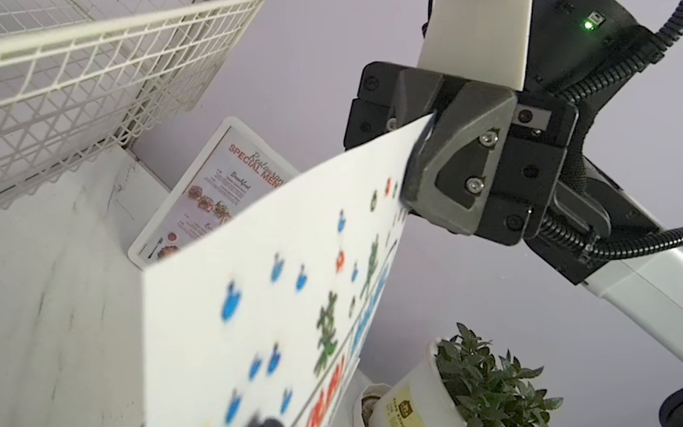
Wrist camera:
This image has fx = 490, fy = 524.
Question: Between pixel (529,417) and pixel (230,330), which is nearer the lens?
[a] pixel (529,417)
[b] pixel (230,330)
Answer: [b] pixel (230,330)

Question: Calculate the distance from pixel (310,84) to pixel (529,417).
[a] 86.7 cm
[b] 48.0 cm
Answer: [b] 48.0 cm

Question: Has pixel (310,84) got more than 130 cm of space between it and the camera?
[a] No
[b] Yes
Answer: [a] No

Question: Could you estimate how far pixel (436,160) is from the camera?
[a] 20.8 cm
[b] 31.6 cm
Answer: [a] 20.8 cm

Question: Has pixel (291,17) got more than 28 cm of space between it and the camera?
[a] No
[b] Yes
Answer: [b] Yes

